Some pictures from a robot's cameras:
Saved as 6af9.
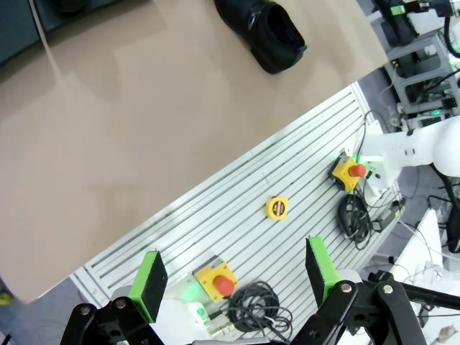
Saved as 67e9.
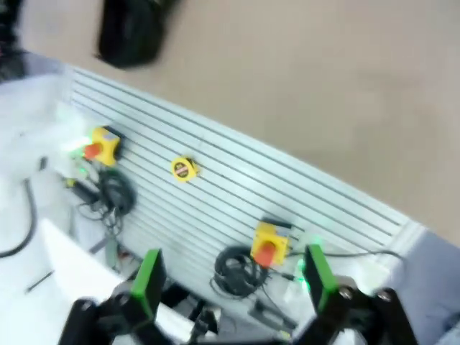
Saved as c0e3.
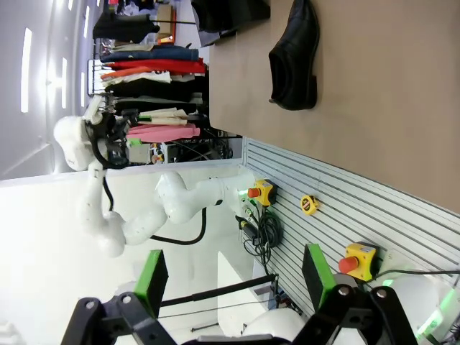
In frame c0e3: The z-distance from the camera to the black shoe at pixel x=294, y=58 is 19 inches.
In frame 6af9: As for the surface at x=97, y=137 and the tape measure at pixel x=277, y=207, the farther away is the tape measure at pixel x=277, y=207.
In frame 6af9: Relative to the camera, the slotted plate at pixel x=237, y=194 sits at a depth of 25 inches.
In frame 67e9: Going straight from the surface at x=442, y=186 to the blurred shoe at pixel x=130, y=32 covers 19 inches.
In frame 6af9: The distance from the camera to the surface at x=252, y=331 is 25 inches.
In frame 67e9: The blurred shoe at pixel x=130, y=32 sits 11 inches from the camera.
